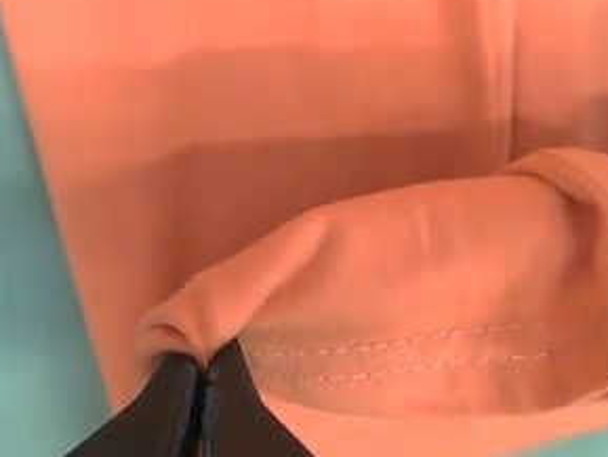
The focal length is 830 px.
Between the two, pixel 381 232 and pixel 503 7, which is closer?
pixel 381 232

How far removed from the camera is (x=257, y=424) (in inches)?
3.89

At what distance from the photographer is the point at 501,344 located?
0.16 meters

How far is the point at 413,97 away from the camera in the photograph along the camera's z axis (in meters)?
0.19

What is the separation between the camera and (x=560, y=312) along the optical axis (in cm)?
16.0

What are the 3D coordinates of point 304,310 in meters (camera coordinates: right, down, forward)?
(0.000, 0.014, 0.139)

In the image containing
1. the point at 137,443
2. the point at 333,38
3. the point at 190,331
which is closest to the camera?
the point at 137,443

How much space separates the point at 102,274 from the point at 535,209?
0.316 ft

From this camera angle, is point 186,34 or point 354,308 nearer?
point 354,308

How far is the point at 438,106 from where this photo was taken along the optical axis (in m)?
0.19

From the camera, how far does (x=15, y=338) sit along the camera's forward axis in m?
0.20

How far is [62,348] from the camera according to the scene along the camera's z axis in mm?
201

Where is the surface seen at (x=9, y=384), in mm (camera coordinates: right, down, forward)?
(-74, 39, 200)

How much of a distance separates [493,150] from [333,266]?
0.07 m

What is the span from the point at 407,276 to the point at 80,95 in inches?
3.10

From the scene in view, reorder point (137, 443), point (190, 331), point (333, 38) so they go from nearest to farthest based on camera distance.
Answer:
point (137, 443) < point (190, 331) < point (333, 38)

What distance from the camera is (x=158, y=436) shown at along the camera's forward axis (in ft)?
0.31

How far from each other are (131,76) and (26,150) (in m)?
0.03

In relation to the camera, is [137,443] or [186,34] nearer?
[137,443]

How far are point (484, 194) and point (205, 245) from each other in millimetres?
62

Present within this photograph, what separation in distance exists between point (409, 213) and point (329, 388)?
36 mm

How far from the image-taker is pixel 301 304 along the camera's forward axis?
0.14 metres

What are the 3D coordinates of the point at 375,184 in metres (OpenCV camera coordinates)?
(0.016, -0.010, 0.190)
